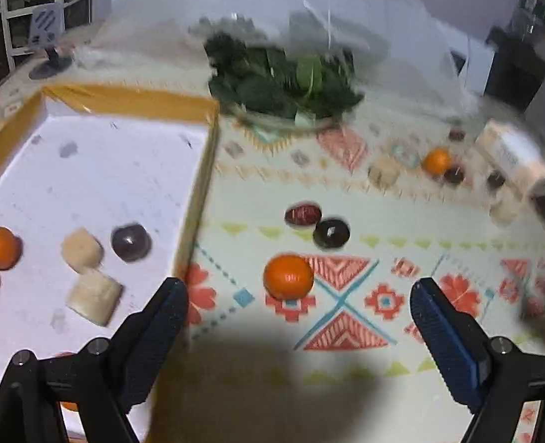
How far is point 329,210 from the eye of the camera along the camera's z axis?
0.934 feet

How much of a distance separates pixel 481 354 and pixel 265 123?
313 millimetres

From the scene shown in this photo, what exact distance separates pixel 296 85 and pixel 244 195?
0.15 meters

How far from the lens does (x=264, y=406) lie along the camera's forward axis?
0.560 feet

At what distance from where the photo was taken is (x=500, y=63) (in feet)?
3.62

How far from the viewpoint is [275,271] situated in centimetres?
20.6

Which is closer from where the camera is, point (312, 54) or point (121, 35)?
point (312, 54)

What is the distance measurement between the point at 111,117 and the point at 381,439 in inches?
15.38

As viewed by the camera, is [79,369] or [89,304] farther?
[89,304]

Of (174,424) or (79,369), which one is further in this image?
(174,424)

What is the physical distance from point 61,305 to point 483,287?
0.37 m

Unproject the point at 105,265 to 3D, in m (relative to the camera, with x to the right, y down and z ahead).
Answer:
(-0.125, 0.034, 0.204)

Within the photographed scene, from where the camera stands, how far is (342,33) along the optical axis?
1.611ft

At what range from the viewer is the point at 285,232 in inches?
10.22

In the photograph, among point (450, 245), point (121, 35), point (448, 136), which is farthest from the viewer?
point (448, 136)

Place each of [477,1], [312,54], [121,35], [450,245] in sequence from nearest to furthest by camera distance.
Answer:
[450,245]
[312,54]
[121,35]
[477,1]

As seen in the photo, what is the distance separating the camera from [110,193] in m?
0.24

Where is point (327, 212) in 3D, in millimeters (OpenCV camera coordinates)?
(51, -8, 282)

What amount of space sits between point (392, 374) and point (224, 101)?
0.31 m

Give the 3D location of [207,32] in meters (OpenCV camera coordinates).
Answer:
(-0.122, -0.329, 0.459)

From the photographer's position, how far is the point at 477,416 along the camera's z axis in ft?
0.15

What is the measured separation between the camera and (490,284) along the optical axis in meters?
0.26

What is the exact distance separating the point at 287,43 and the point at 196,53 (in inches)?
6.18
